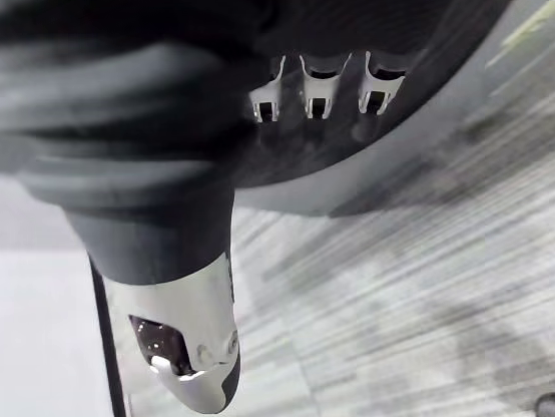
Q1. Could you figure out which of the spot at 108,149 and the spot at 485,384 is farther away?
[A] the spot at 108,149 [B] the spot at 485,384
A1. [B]

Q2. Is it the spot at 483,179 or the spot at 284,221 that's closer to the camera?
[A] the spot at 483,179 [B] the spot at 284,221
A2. [A]

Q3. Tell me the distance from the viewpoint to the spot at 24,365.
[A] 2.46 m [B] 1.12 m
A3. [B]

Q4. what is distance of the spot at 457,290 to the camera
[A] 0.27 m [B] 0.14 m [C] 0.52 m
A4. [C]

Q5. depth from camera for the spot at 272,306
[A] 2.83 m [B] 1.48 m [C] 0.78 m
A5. [C]

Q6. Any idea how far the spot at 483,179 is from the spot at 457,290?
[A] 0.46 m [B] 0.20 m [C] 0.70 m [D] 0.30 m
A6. [B]

